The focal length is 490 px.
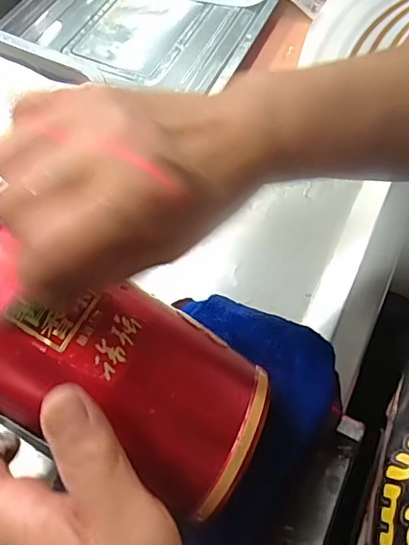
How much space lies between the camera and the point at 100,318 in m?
0.225

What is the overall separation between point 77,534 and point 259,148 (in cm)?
16.0

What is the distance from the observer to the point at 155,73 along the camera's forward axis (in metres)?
0.489

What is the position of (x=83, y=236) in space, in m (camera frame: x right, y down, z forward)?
(-0.041, -0.013, 0.166)

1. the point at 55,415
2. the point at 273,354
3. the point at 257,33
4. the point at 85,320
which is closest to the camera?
the point at 55,415

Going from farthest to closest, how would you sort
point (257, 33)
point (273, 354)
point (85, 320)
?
point (257, 33) > point (273, 354) > point (85, 320)

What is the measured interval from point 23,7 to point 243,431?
536 millimetres

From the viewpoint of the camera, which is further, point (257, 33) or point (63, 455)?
point (257, 33)

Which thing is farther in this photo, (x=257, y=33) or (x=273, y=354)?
(x=257, y=33)

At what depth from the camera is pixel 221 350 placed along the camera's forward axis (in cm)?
25.4

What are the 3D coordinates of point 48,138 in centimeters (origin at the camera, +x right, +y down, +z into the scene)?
(-5.9, -5.1, 17.8)

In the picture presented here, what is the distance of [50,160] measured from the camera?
0.174 metres

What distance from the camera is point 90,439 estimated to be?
19.2cm

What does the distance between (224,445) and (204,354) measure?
0.040m

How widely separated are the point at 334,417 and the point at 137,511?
0.144m

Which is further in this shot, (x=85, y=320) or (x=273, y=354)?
(x=273, y=354)

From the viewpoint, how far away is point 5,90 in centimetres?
39.5

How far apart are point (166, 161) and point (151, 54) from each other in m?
0.366

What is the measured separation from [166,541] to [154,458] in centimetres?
4.0

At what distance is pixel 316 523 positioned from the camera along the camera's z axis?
0.303 metres

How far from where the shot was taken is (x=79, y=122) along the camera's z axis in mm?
178

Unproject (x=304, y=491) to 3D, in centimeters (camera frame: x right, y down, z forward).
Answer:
(5.5, 11.9, 30.8)

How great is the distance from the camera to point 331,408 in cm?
29.9
